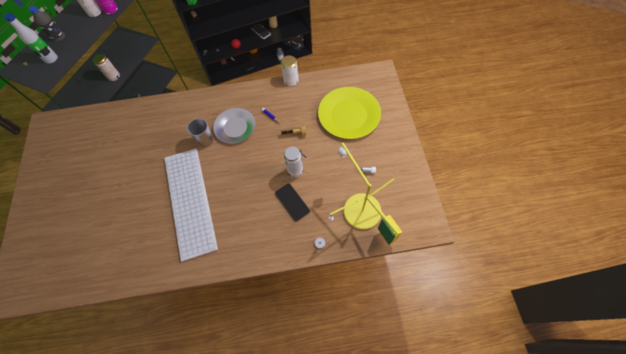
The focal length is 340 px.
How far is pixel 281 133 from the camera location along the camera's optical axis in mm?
1375

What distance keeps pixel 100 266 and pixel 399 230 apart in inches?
41.00

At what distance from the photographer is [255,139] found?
1.401 m

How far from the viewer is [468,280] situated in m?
1.863

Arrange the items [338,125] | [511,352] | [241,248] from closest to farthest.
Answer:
[241,248] → [338,125] → [511,352]

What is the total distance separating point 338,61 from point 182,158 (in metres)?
1.600

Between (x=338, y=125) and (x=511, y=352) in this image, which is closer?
(x=338, y=125)

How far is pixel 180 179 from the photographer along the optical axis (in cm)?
131.8

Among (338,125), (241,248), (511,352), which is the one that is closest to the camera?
(241,248)

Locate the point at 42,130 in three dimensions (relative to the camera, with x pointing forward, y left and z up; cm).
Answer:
(145.8, 116.0, 20.1)

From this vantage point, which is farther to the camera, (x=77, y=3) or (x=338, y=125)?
(x=77, y=3)

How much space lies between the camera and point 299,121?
1.432m

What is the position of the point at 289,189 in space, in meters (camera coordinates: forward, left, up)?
(1.294, 0.091, -0.046)

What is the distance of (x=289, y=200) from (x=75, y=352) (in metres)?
1.512

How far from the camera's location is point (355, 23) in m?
2.709

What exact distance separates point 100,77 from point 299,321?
1701mm

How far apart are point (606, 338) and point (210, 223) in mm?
2031

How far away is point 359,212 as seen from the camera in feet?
4.069

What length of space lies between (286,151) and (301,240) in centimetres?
32.3

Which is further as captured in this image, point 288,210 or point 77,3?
point 77,3

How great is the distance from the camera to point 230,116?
4.741ft

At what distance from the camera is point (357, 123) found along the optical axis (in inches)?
55.60

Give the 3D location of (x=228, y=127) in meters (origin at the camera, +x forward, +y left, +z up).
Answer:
(1.427, 0.355, 0.209)
